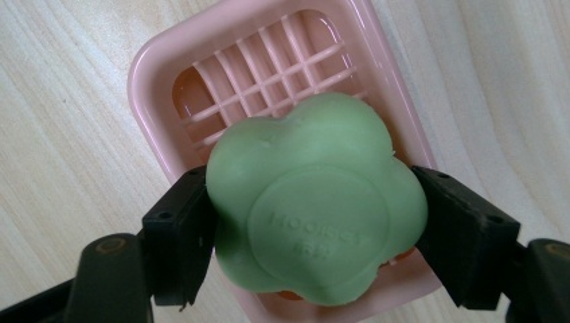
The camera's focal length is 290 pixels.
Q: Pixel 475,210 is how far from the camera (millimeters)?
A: The camera is 70 mm from pixel 475,210.
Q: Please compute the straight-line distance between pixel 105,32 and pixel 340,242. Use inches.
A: I'd say 5.0 in.
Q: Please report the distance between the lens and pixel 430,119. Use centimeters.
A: It's 12.6 cm away.
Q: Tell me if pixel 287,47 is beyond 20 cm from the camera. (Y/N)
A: N
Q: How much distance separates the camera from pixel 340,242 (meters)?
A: Roughly 0.074 m from the viewpoint.
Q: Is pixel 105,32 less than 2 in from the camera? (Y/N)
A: N
